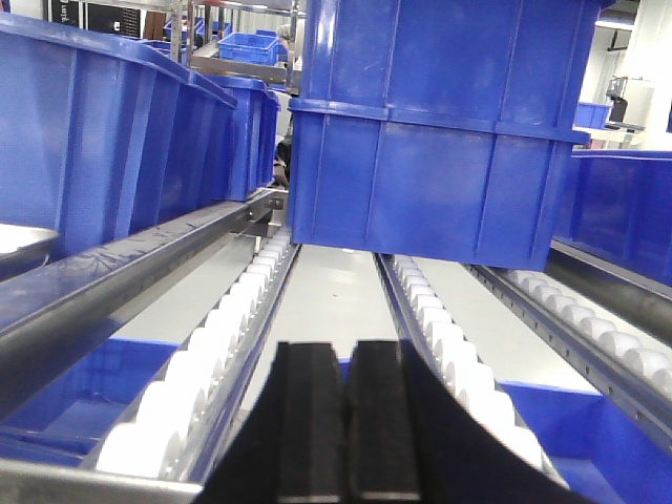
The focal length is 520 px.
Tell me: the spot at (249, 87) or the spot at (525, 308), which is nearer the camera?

the spot at (525, 308)

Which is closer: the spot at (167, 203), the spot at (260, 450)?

the spot at (260, 450)

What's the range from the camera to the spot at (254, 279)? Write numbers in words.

eighteen inches

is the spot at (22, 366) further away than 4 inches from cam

yes

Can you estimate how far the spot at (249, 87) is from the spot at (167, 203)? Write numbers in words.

fifteen inches

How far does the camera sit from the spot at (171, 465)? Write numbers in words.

nine inches

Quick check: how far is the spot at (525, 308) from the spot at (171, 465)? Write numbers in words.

eighteen inches

